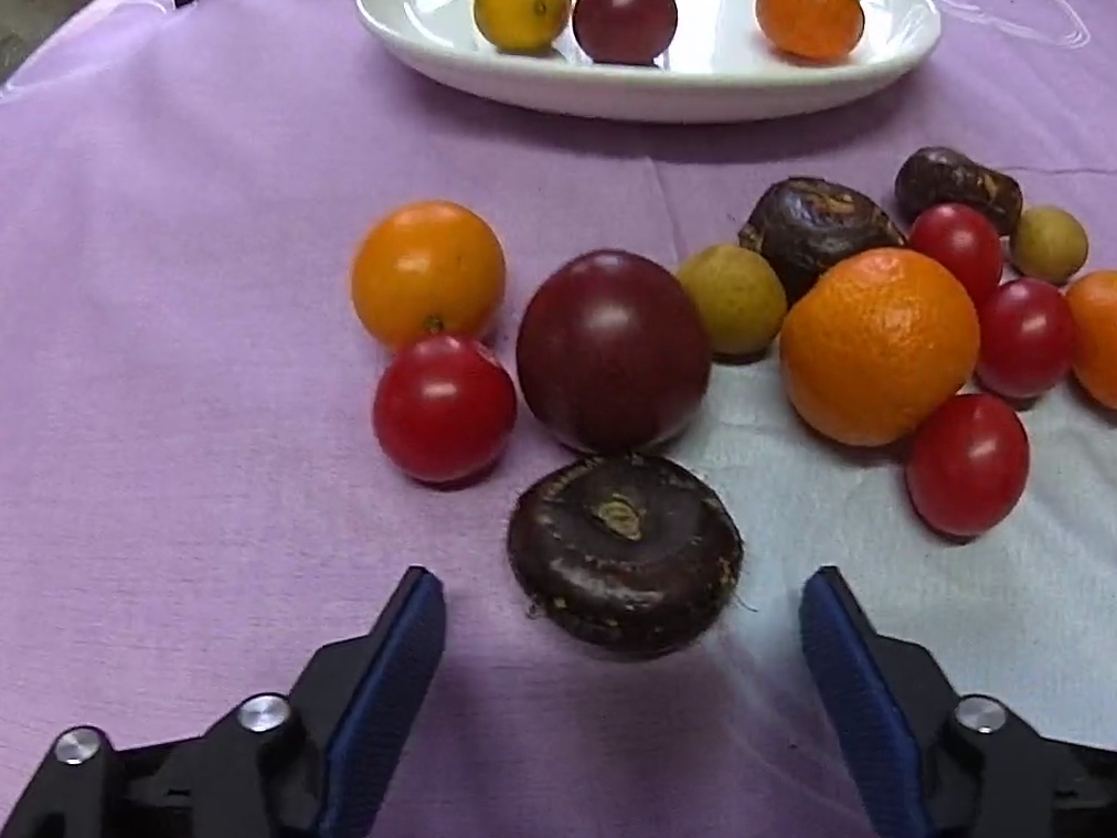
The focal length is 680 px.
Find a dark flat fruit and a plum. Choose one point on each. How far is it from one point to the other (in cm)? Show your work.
Dark flat fruit: pixel (626, 558), depth ≈ 11.1 cm
Plum: pixel (612, 350), depth ≈ 12.6 cm
Offset in the image plane ≈ 3.6 cm
Depth offset = 12.6 - 11.1 = 1.5 cm
Total distance = √(offset in the image plane² + depth offset²) = √(3.6² + 1.5²) = 3.9 cm
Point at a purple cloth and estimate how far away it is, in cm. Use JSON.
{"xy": [80, 348], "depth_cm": 16.0}
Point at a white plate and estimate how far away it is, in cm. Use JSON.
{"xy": [896, 61], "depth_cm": 19.3}
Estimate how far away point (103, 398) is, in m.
0.15
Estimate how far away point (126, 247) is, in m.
0.18
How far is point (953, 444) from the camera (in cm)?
12.8
